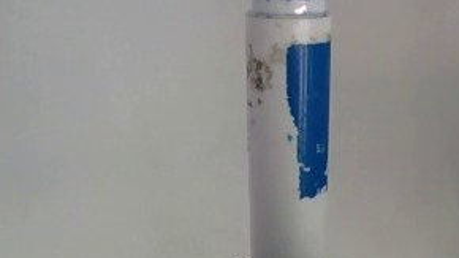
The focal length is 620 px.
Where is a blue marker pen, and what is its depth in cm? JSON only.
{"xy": [288, 19], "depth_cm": 10.1}
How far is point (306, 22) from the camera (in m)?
0.10
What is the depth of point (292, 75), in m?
0.10
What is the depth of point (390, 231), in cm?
41.8
